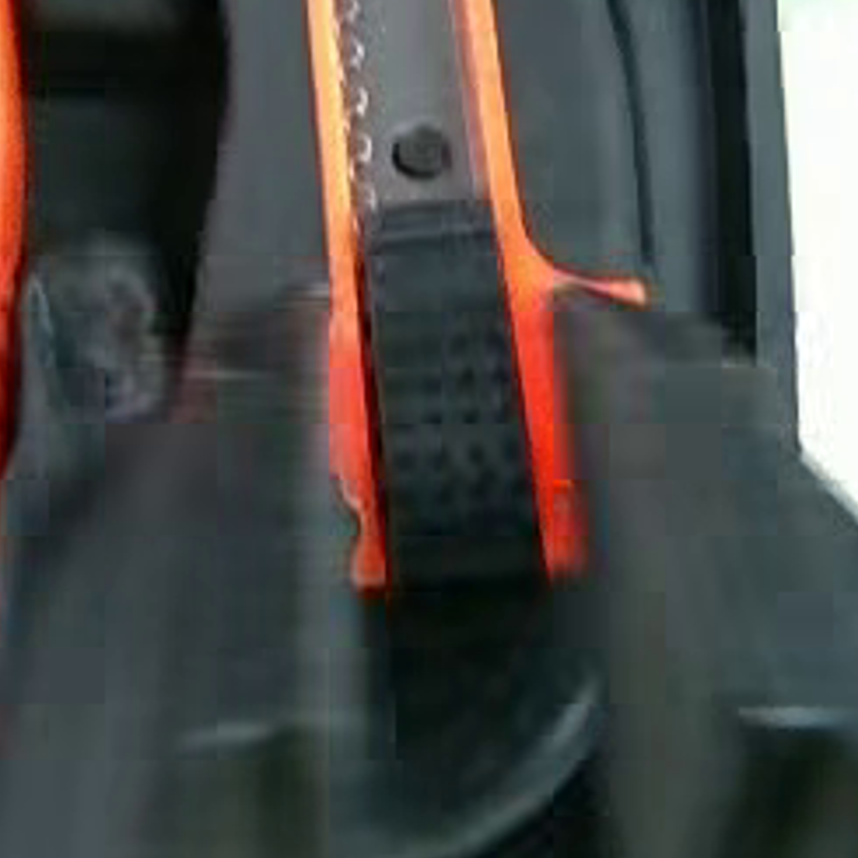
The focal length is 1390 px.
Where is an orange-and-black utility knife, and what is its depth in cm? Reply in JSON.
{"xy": [425, 71], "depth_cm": 11.5}
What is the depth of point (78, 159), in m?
0.132
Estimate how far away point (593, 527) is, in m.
0.084
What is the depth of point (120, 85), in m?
0.135
